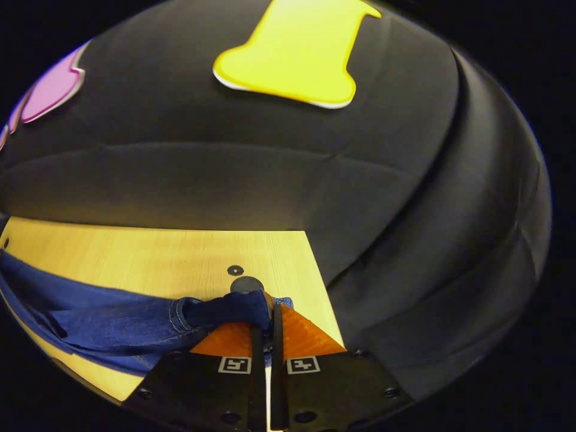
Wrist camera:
nearest to cam (the point at (316,236)|the point at (245,125))	The point at (245,125)
true distance the point at (216,293) to the point at (260,172)	37.1 centimeters
the point at (114,158) observed depth	24.9 centimeters
nearest to cam (the point at (184,173)|the point at (260,172))	The point at (184,173)
greater camera distance (the point at (355,113), the point at (216,293))	The point at (216,293)
